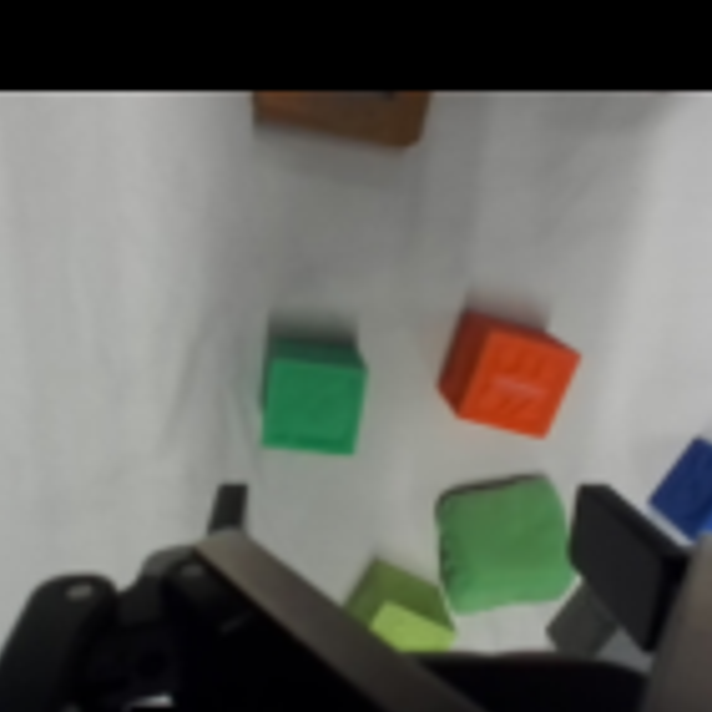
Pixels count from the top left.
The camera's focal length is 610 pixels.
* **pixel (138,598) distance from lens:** 100 mm
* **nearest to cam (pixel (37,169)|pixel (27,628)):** pixel (27,628)
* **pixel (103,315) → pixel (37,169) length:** 91 mm
